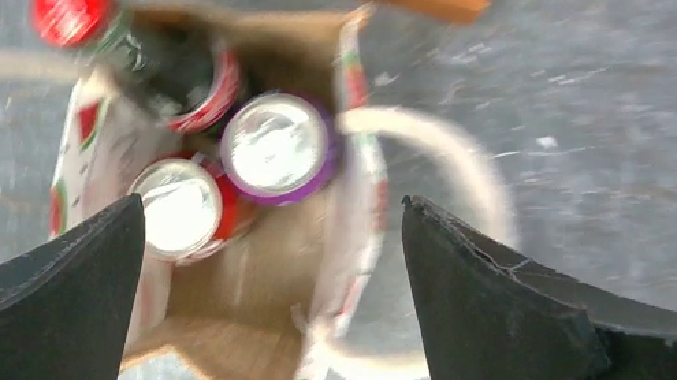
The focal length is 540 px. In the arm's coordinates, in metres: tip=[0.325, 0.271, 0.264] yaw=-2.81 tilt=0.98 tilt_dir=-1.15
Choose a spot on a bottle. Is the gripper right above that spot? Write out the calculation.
Bottle: pixel (183, 77)
Spot straight below the gripper: (320, 203)
Error right in the image: about -0.054 m
Error up in the image: about 0.060 m
Image right, in the arm's axes = (cos(yaw), sin(yaw)) = (cos(-2.81), sin(-2.81)) = (-0.946, -0.326)
Image up, in the arm's axes = (-sin(yaw), cos(yaw)) = (0.326, -0.946)
Move = error right * image right + error up * image up = -0.054 * (-0.946, -0.326) + 0.060 * (0.326, -0.946) = (0.071, -0.039) m
New position = tip + move = (0.325, 0.271) + (0.071, -0.039) = (0.396, 0.232) m
Length of the move = sqrt(0.071^2 + (-0.039)^2) = 0.081 m
Lined up (within 0.02 m)? 0.081 >= 0.02, so no
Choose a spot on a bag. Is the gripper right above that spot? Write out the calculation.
Bag: pixel (231, 312)
Spot straight below the gripper: (320, 203)
Error right in the image: about -0.068 m
Error up in the image: about -0.083 m
Image right, in the arm's axes = (cos(yaw), sin(yaw)) = (cos(-2.81), sin(-2.81)) = (-0.946, -0.326)
Image up, in the arm's axes = (-sin(yaw), cos(yaw)) = (0.326, -0.946)
Move = error right * image right + error up * image up = -0.068 * (-0.946, -0.326) + (-0.083) * (0.326, -0.946) = (0.037, 0.101) m
New position = tip + move = (0.325, 0.271) + (0.037, 0.101) = (0.362, 0.372) m
Length of the move = sqrt(0.037^2 + 0.101^2) = 0.108 m
Lined up (within 0.02 m)? 0.108 >= 0.02, so no
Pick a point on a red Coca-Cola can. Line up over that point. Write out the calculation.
Red Coca-Cola can: pixel (194, 209)
Spot straight below the gripper: (320, 203)
Error right in the image: about -0.063 m
Error up in the image: about -0.003 m
Image right, in the arm's axes = (cos(yaw), sin(yaw)) = (cos(-2.81), sin(-2.81)) = (-0.946, -0.326)
Image up, in the arm's axes = (-sin(yaw), cos(yaw)) = (0.326, -0.946)
Move = error right * image right + error up * image up = -0.063 * (-0.946, -0.326) + (-0.003) * (0.326, -0.946) = (0.059, 0.023) m
New position = tip + move = (0.325, 0.271) + (0.059, 0.023) = (0.384, 0.294) m
Length of the move = sqrt(0.059^2 + 0.023^2) = 0.063 m
Lined up already (within 0.02 m)? 0.063 >= 0.02, so no
